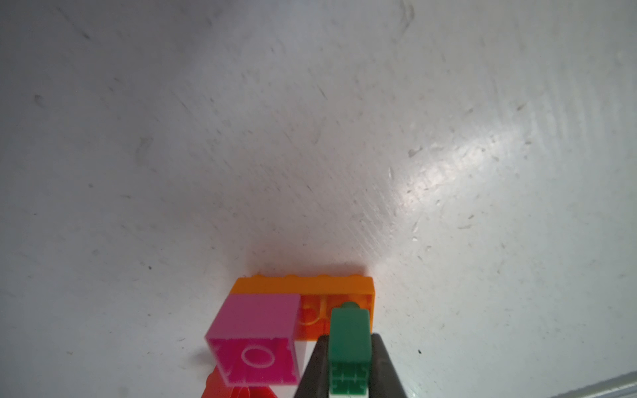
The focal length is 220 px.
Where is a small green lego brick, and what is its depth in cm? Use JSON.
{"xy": [350, 330], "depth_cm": 8.1}
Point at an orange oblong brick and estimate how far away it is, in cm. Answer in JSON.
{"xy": [323, 291], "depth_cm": 9.8}
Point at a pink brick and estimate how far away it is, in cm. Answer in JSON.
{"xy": [253, 330], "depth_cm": 8.1}
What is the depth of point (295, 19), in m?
0.064
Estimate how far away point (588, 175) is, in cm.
8.5
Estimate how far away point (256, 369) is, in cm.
8.9
